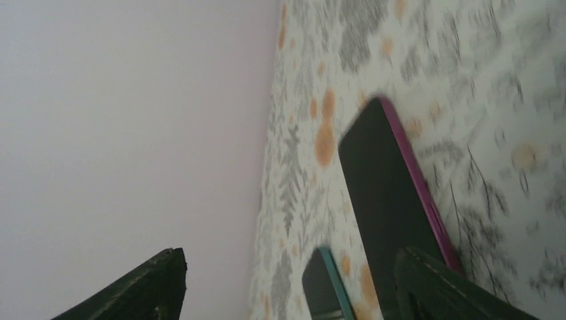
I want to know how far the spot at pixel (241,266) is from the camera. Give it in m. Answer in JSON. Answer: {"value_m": 0.629}
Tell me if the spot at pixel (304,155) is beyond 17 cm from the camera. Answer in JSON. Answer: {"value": true}
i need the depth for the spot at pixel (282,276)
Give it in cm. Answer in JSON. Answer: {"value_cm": 41.9}
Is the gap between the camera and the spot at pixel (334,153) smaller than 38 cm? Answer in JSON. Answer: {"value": true}
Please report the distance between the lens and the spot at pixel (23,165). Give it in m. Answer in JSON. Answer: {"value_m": 0.468}
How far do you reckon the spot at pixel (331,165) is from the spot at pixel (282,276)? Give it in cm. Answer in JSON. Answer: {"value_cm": 21.7}
